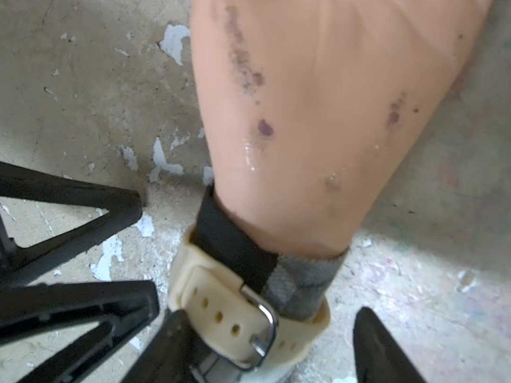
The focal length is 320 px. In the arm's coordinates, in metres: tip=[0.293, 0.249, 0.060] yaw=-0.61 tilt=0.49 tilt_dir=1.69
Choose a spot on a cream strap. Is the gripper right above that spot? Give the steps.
Cream strap: pixel (233, 318)
Going straight down, the gripper lands at: (274, 321)
Error right in the picture ≈ -0.012 m
Error up in the picture ≈ 0.000 m
Picture right, in the arm's axes = (cos(yaw), sin(yaw)) = (cos(-0.61), sin(-0.61)) = (0.820, -0.573)
Picture up, in the arm's axes = (-sin(yaw), cos(yaw)) = (0.573, 0.820)
Move = error right · picture right + error up · picture up = -0.012 · (0.820, -0.573) + 0.000 · (0.573, 0.820) = (-0.010, 0.007) m
New position = tip + move = (0.293, 0.249) + (-0.010, 0.007) = (0.283, 0.256) m
Length of the move = √((-0.010)² + 0.007²) = 0.012 m
Lined up (within 0.02 m)? 0.012 < 0.02, so yes
